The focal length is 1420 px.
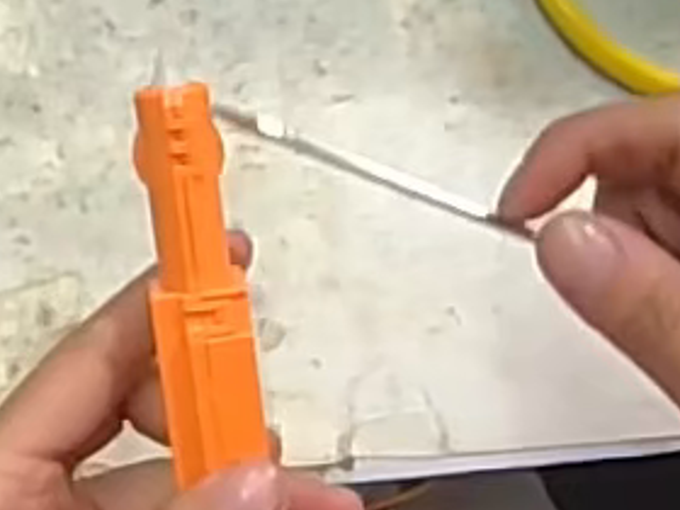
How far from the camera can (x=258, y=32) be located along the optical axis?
38.6 centimetres

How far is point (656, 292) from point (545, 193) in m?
0.029

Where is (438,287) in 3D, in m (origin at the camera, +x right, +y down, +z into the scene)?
(0.026, 0.009, 0.381)

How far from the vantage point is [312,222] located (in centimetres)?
37.8

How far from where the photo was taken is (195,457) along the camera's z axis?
0.916 ft

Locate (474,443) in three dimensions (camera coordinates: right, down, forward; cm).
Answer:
(3.5, 5.0, 37.5)

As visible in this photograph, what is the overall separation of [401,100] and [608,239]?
0.126m

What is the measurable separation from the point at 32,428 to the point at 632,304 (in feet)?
0.391

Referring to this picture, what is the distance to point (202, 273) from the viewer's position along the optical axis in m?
0.274

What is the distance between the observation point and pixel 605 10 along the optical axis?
0.406 metres

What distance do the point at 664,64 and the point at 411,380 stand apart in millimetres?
118

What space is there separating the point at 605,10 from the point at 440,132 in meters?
0.063

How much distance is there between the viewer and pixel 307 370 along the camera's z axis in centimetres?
37.2

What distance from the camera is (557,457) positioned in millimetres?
374

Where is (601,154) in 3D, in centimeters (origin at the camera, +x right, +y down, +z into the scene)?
(5.0, -1.9, 27.4)

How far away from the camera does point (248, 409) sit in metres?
0.278

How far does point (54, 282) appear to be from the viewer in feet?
1.193

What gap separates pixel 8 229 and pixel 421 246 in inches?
4.30
